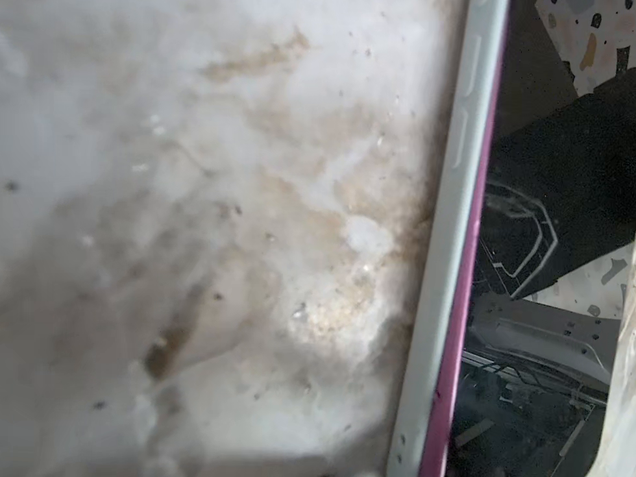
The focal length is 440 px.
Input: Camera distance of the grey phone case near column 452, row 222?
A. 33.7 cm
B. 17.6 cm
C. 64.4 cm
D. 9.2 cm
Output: D
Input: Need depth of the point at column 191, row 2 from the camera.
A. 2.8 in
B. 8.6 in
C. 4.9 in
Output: A
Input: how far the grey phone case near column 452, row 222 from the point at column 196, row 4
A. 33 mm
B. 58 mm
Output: B
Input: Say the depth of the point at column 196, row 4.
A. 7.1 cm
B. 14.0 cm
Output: A
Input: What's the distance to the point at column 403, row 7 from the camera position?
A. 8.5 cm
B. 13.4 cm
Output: A
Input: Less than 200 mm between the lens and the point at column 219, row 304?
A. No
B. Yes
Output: B
